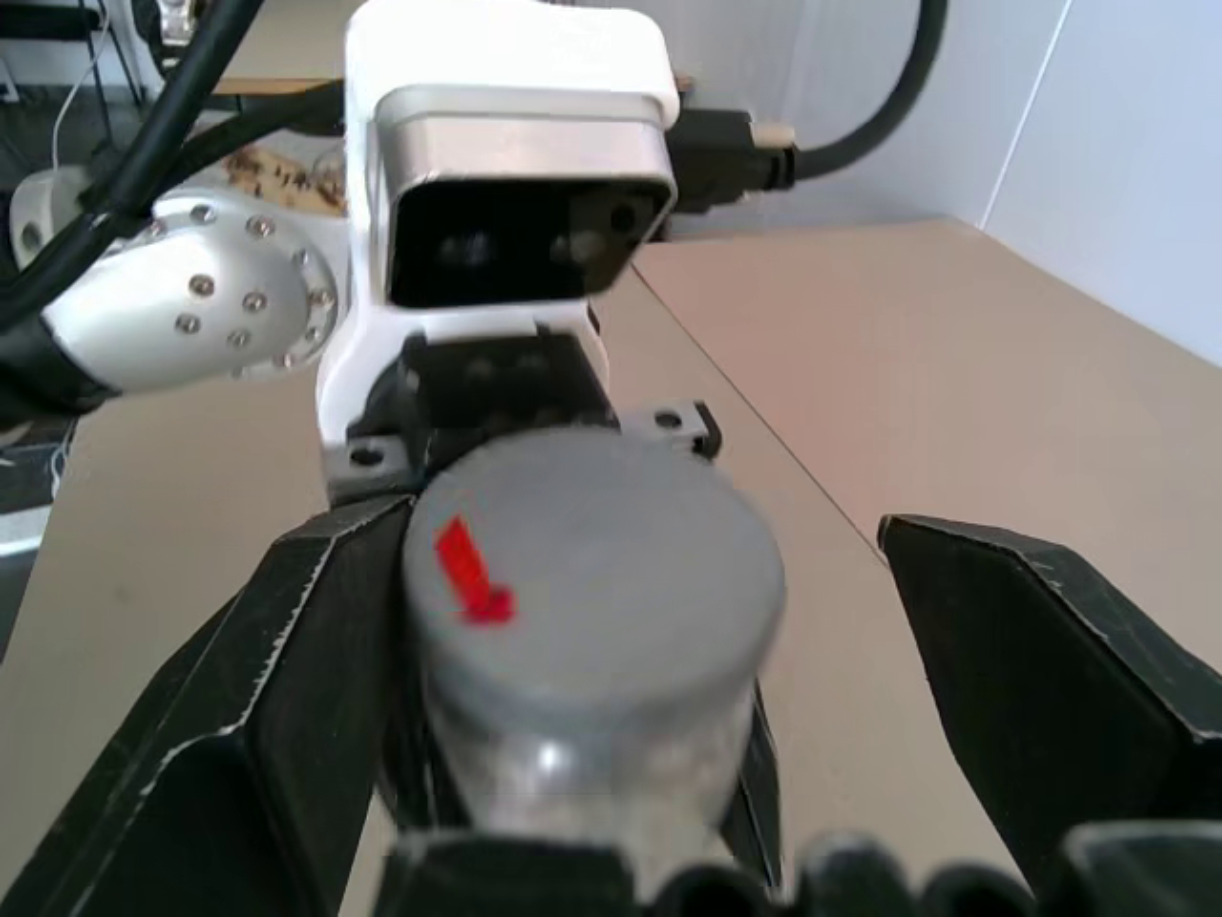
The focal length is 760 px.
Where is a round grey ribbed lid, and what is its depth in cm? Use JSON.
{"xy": [642, 574], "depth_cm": 8.8}
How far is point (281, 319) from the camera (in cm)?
19.4
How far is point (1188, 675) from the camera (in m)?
0.06
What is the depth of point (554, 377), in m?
0.14
